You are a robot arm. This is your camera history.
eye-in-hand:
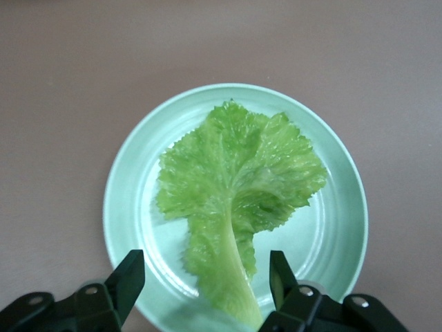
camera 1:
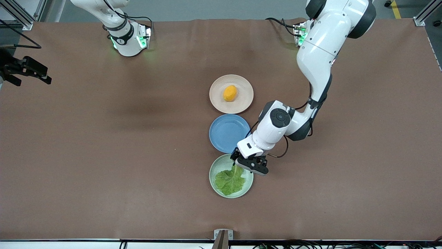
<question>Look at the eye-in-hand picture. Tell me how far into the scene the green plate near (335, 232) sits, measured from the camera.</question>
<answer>Looks like 220 mm.</answer>
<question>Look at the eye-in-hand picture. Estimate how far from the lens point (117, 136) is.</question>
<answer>About 223 mm from the camera.</answer>
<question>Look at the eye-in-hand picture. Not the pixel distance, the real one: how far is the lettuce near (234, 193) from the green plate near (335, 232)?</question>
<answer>~92 mm</answer>
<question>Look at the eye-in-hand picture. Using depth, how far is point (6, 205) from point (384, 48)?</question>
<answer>Approximately 391 mm.</answer>
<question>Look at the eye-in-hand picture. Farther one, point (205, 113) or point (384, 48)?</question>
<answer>Point (384, 48) is more distant.</answer>
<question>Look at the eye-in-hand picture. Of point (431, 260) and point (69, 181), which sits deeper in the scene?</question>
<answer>Point (431, 260) is deeper.</answer>
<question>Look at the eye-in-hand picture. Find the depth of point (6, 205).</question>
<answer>The camera is 196 mm from point (6, 205).</answer>
